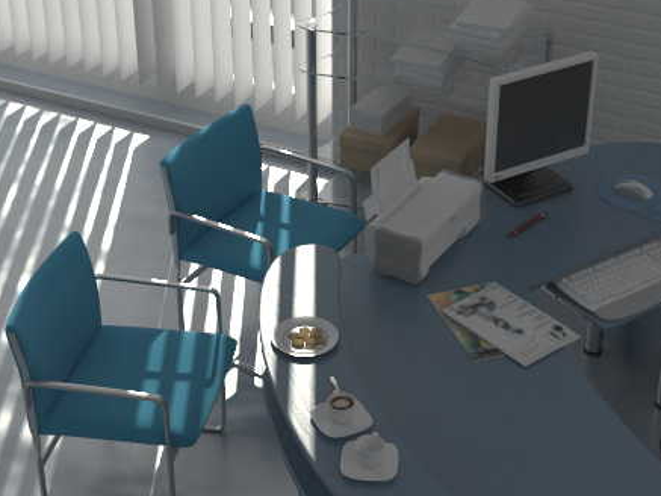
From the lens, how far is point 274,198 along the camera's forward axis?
4.71 meters

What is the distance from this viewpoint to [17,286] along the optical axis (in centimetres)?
496

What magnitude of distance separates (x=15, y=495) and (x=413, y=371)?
142 centimetres

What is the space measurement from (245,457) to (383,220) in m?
0.97

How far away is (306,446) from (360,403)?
19cm

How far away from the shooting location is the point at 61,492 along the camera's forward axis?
4052 millimetres

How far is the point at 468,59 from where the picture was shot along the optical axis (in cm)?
464

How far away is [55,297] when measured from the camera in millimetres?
3814

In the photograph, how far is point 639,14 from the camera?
476 cm

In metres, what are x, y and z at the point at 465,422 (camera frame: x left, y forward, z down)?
(-0.31, 3.15, 0.40)

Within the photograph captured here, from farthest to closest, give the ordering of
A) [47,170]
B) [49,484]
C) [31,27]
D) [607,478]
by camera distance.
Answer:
[31,27], [47,170], [49,484], [607,478]

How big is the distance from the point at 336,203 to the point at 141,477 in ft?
5.04

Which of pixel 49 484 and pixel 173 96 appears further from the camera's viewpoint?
pixel 173 96

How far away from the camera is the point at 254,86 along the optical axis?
573 cm

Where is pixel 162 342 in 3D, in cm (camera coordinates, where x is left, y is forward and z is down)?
(50, 400, 28)

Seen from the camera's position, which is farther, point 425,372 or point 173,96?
point 173,96

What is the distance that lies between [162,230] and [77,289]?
1.37 metres

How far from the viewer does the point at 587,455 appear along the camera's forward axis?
306 centimetres

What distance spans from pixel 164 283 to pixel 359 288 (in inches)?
27.4

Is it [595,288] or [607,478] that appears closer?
[607,478]

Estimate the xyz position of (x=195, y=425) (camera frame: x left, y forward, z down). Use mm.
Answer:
(369, 3708, 485)

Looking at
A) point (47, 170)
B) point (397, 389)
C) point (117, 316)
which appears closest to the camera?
point (397, 389)

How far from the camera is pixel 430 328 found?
3.46 metres
